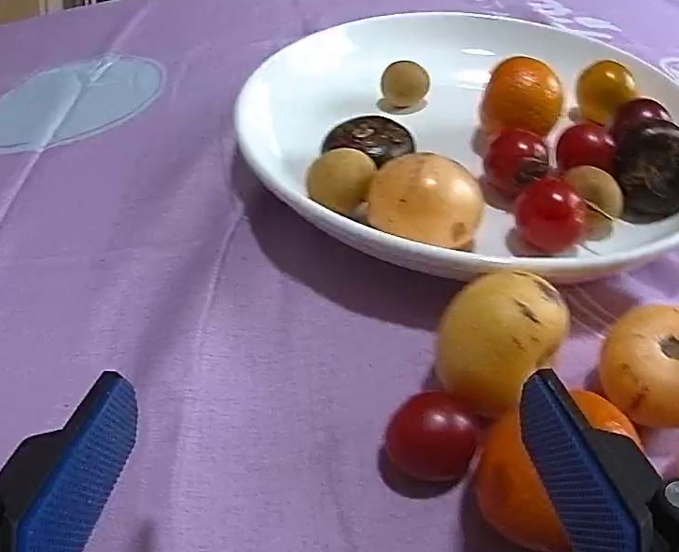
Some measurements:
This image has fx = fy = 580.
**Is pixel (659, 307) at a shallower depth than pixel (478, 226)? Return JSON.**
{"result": true}

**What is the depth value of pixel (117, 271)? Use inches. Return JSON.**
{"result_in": 9.6}

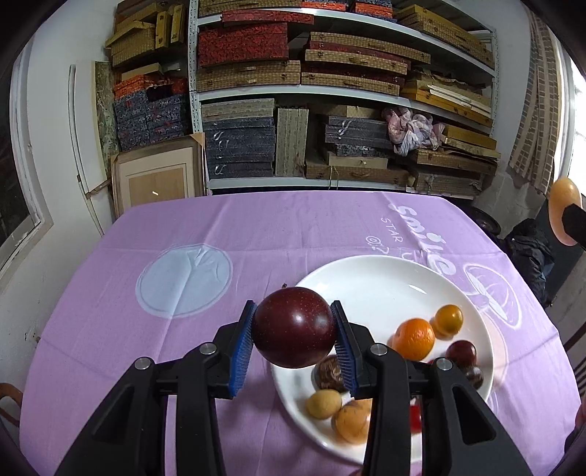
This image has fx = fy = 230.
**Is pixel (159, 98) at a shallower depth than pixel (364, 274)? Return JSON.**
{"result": false}

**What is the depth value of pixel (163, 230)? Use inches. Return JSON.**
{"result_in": 16.5}

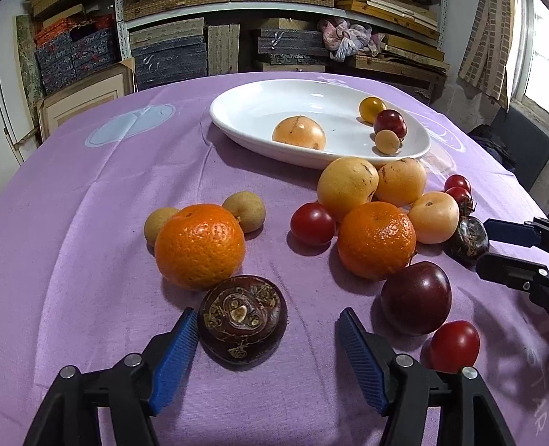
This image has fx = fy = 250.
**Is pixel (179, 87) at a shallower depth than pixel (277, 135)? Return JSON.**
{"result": false}

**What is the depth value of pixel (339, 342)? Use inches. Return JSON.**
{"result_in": 4.4}

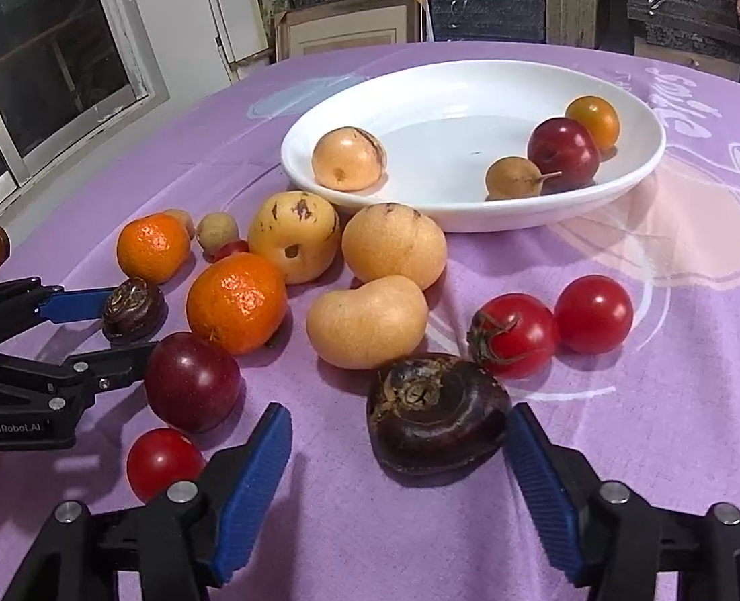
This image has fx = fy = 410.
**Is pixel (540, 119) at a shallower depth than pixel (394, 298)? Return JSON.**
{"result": false}

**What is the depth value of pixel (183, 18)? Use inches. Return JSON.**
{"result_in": 45.4}

